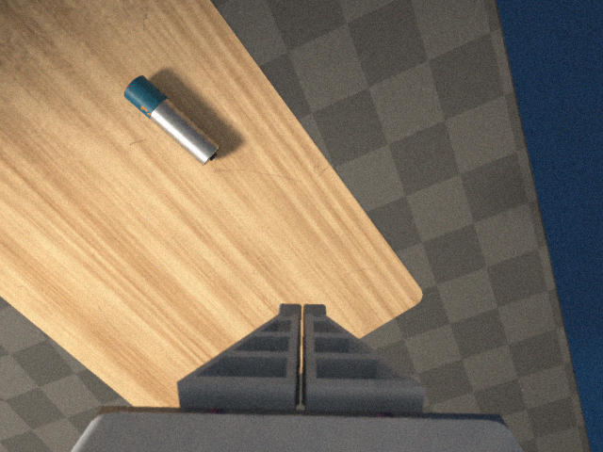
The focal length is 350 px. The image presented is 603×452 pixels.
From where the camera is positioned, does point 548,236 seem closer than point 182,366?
No

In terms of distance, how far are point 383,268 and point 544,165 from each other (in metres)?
1.002

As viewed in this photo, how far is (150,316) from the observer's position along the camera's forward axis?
0.230m

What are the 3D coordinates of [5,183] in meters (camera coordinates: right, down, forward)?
(-0.168, -0.024, 0.200)

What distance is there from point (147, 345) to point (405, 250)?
18.2 centimetres

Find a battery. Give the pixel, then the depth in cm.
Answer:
(171, 120), 17.4 cm

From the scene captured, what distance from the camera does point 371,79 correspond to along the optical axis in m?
0.180

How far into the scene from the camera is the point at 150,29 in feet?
0.566

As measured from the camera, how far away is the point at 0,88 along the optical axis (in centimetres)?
18.2

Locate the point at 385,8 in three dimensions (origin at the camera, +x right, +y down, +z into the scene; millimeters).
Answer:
(40, -105, 169)

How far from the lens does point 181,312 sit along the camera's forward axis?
22.9 centimetres

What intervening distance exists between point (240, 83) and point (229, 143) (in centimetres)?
3.1

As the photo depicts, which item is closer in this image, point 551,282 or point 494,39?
point 494,39

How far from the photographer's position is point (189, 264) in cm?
21.7

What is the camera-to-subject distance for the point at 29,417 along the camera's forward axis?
262 mm

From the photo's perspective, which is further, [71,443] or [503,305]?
[71,443]

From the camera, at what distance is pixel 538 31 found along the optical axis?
0.863 meters

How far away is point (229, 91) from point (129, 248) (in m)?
0.111
